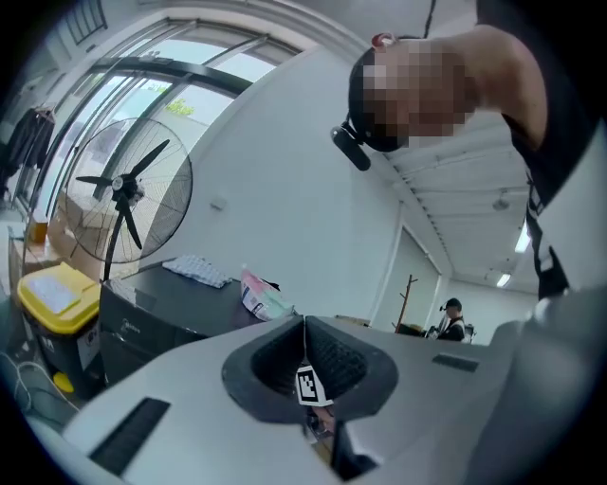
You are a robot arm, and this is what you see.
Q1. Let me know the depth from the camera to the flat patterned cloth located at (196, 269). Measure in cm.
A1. 56.6

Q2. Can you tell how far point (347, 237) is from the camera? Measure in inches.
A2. 63.8

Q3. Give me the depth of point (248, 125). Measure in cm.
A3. 109.5

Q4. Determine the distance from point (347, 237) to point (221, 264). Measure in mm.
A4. 1329

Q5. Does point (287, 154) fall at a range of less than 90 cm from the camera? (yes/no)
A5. no

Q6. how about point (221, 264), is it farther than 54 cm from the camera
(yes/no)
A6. yes

